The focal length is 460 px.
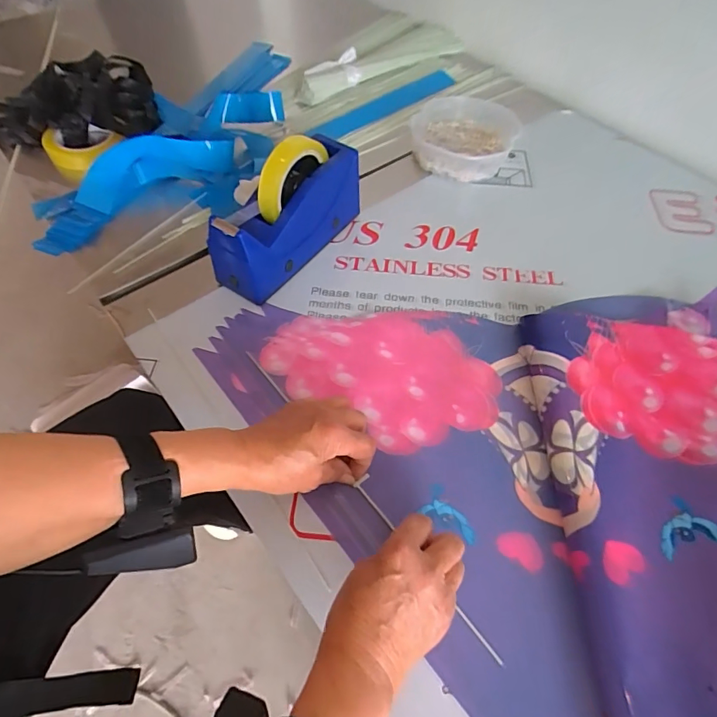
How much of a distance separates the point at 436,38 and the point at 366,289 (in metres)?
0.619

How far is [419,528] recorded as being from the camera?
0.342m

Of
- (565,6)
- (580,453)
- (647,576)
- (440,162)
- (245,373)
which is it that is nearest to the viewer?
(647,576)

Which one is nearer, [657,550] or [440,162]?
[657,550]

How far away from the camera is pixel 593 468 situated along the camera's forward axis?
1.305ft

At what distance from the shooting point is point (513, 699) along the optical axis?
1.090 ft

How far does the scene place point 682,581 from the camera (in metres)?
0.351

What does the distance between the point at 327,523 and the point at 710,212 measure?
65.5 cm

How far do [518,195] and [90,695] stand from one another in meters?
0.712

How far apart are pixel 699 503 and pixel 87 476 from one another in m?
0.468

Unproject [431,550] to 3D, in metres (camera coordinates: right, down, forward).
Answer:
(0.053, 0.140, 0.332)

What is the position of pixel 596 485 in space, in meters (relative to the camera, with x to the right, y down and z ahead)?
(0.203, 0.108, 0.388)

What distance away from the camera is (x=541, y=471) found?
0.424 m

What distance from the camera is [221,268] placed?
1.663 ft

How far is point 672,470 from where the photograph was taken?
0.407 meters

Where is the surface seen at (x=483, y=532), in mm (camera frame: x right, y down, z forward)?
(109, 152, 397)

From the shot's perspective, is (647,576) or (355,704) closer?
(355,704)

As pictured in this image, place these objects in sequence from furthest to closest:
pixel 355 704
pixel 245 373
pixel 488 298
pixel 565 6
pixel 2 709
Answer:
1. pixel 565 6
2. pixel 488 298
3. pixel 245 373
4. pixel 2 709
5. pixel 355 704

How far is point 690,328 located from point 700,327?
0.042 ft

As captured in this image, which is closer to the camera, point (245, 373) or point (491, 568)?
point (491, 568)

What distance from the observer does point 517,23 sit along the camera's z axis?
903mm

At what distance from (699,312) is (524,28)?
0.739 meters

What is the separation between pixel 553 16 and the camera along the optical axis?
35.37 inches
